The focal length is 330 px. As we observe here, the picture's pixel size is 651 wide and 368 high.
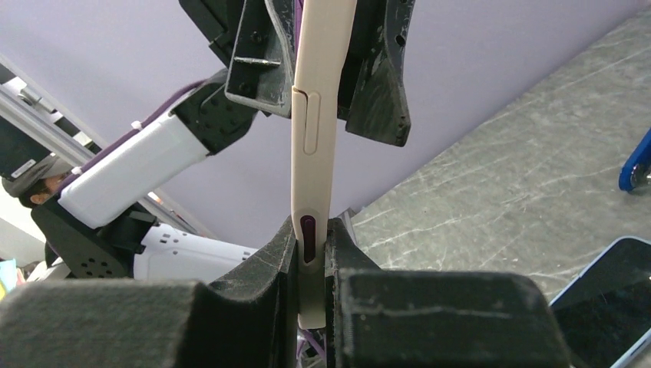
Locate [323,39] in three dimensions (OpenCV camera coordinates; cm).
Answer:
(-0.2, -3.8, 8.8)

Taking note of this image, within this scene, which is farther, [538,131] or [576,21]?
[576,21]

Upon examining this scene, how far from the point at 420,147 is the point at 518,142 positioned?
19.6 cm

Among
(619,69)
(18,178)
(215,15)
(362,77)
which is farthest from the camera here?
(18,178)

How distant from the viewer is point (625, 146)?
0.43m

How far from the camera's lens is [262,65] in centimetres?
19.0

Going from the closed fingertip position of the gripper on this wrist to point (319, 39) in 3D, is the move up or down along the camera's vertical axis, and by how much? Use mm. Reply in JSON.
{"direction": "up", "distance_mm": 57}

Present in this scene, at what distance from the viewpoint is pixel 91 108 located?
64.5cm

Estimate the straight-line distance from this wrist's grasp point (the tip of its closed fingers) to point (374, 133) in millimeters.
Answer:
70

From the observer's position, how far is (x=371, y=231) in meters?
0.66

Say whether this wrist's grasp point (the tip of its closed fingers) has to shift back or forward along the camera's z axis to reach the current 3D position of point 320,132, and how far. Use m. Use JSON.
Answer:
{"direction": "back", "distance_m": 0.053}

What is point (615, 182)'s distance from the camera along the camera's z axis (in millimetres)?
410

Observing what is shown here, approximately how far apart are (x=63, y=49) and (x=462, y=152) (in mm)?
762

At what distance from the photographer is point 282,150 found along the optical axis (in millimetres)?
693

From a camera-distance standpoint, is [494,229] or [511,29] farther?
[511,29]

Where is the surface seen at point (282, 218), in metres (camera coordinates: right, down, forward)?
(-0.112, 0.082, 0.771)

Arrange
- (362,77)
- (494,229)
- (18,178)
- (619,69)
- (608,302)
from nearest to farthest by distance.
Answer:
(362,77)
(608,302)
(494,229)
(619,69)
(18,178)

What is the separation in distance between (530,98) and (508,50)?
10.1cm

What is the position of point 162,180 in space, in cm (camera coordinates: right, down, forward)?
(-17.6, -0.2, 34.6)

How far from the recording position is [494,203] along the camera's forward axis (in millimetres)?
510

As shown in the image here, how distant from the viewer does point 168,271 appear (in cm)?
40.5

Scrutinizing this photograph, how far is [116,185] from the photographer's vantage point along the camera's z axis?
1.140 feet

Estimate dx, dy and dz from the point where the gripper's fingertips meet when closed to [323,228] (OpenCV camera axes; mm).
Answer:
(3, -4, -39)

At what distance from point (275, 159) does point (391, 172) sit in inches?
9.97

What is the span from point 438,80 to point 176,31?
0.49 meters

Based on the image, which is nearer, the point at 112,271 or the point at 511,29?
the point at 112,271

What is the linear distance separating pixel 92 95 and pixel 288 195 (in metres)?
0.43
